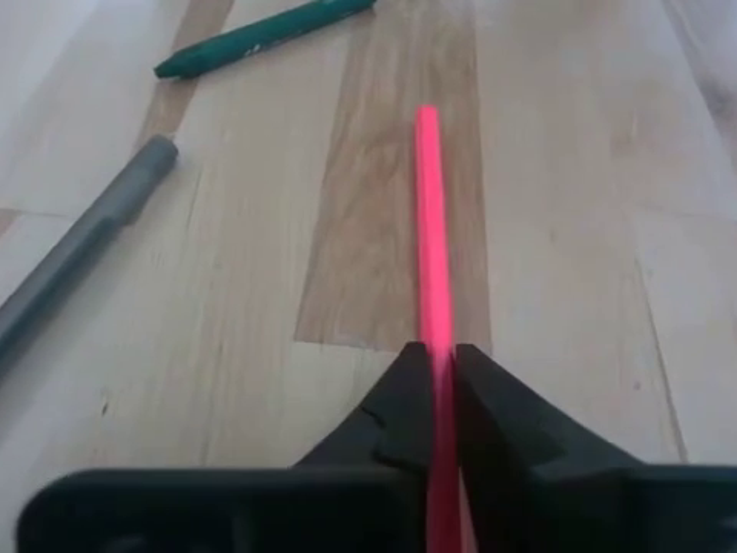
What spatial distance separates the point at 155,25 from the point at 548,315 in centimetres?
13.1

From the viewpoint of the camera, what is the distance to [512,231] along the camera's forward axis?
118mm

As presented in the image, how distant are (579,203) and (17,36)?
0.501 ft

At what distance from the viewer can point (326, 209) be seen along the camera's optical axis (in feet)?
0.379

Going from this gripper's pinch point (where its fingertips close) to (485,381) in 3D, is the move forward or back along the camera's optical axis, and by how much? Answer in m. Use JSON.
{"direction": "back", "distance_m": 0.025}

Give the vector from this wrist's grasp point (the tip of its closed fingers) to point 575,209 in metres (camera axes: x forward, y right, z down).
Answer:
(0.016, 0.037, -0.036)

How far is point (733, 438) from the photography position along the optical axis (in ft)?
0.320

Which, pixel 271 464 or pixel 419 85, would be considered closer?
pixel 271 464

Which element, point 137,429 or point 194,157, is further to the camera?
point 194,157

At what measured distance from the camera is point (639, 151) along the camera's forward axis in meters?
0.138

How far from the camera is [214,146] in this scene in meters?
0.122

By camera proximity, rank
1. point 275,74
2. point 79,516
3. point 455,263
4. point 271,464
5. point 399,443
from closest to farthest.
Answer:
point 79,516, point 399,443, point 271,464, point 455,263, point 275,74

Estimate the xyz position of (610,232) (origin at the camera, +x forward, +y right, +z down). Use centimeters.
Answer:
(12.2, 6.0, -1.1)

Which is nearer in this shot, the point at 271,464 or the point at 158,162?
the point at 271,464

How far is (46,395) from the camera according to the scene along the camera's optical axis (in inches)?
3.49

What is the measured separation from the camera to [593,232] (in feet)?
0.397

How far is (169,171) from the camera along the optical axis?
0.116 metres

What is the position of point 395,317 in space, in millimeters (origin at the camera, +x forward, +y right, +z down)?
(100, 6, 8)

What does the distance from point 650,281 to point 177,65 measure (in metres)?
0.130

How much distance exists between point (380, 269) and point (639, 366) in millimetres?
59

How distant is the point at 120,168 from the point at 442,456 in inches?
3.69

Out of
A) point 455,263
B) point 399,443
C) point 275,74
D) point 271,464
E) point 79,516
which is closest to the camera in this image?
point 79,516

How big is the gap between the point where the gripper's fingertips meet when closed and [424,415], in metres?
0.036

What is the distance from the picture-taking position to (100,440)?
0.086 metres

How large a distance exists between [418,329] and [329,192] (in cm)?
4.0

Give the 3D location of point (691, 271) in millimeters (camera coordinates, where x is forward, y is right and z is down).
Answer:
(118, 79, -1)

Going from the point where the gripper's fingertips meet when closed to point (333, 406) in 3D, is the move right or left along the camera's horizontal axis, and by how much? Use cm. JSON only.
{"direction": "left", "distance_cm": 2.1}
